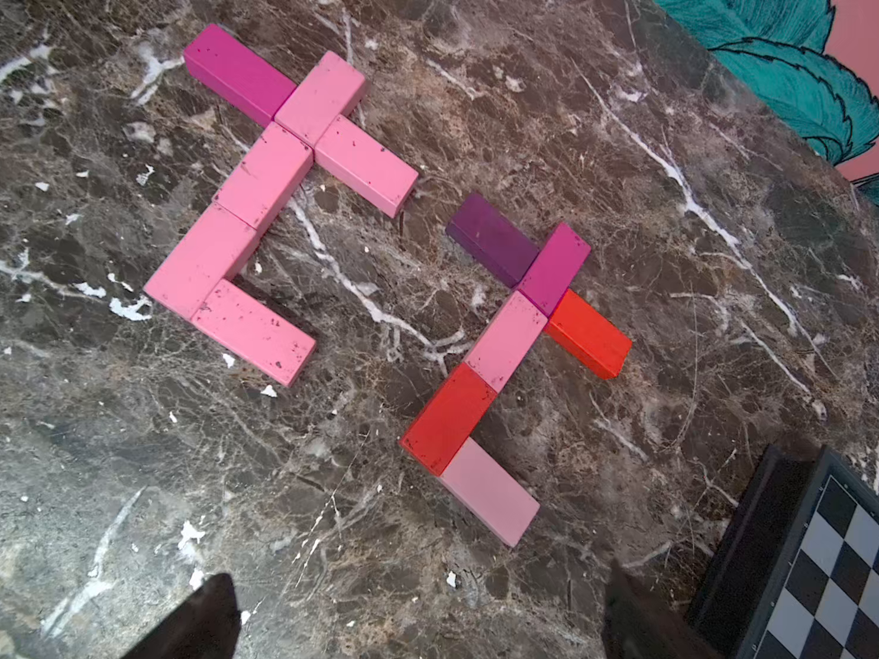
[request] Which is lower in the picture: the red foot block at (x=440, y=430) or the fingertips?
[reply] the fingertips
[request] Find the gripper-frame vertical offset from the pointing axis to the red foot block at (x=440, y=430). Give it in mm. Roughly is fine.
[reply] 51 mm down
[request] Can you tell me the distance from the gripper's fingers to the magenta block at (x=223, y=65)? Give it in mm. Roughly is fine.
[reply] 287 mm
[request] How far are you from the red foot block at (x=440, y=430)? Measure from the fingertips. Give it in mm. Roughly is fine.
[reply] 144 mm
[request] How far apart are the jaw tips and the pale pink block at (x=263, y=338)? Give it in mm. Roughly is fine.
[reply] 166 mm
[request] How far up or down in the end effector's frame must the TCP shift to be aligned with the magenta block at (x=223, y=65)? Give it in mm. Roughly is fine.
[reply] 131 mm up
